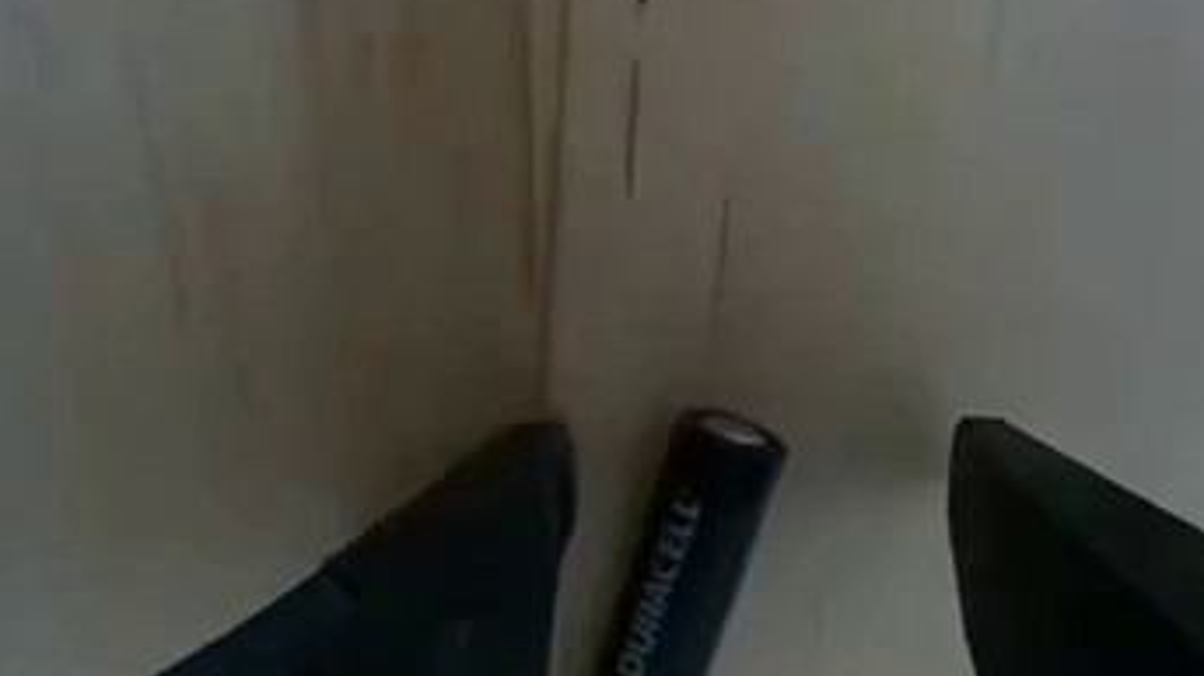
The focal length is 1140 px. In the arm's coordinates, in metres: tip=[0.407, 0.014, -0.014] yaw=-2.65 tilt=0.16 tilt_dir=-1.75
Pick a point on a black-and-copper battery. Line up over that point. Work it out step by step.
Black-and-copper battery: at (726, 450)
Where the gripper would land: (731, 469)
Gap right in the image: about -0.003 m
Gap up in the image: about 0.006 m
Image right, in the arm's axes = (cos(yaw), sin(yaw)) = (cos(-2.65), sin(-2.65)) = (-0.882, -0.472)
Image up, in the arm's axes = (-sin(yaw), cos(yaw)) = (0.472, -0.882)
Move = gap right * image right + gap up * image up = -0.003 * (-0.882, -0.472) + 0.006 * (0.472, -0.882) = (0.005, -0.004) m
Target = tip + move = (0.407, 0.014) + (0.005, -0.004) = (0.412, 0.010) m
Length of the move = sqrt(0.005^2 + (-0.004)^2) = 0.006 m
Lined up to begin with (within 0.02 m)? 0.006 < 0.02, so yes
